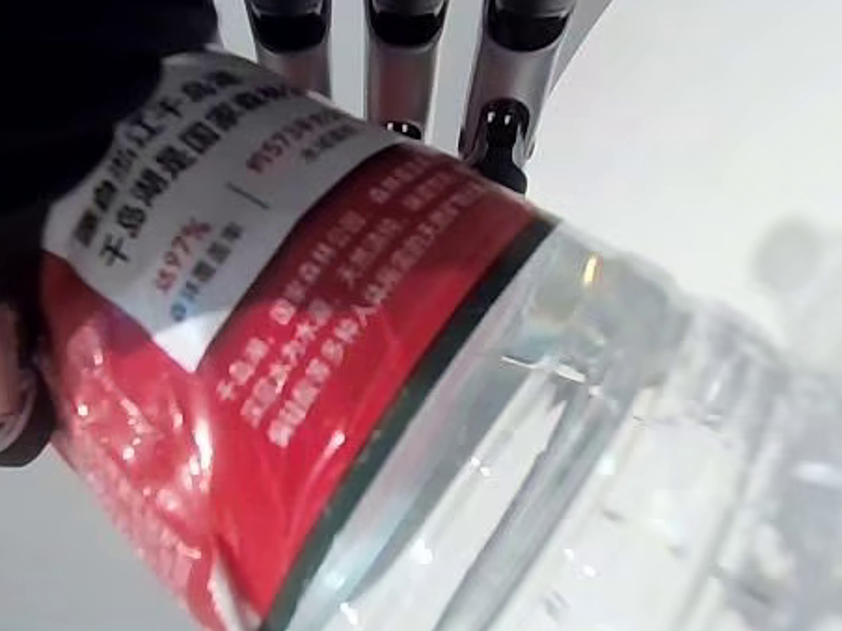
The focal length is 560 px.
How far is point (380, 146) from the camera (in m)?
0.073
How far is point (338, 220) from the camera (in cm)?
6.6
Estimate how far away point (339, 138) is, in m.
0.073
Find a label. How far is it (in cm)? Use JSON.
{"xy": [246, 358], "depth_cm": 6.3}
